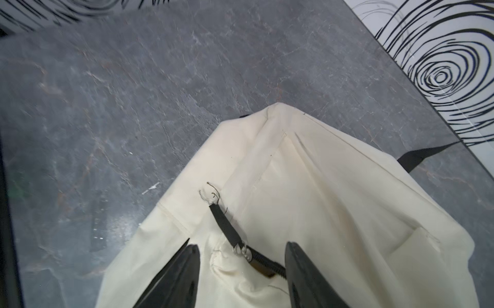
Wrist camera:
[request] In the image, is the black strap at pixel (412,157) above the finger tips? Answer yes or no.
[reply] Yes.
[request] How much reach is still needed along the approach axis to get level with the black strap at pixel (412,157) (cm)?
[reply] I'd say 21.7 centimetres.
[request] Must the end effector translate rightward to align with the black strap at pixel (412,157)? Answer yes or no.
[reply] Yes
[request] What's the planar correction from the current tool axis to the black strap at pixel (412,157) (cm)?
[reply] Shift 30.8 centimetres to the right and 5.9 centimetres down.
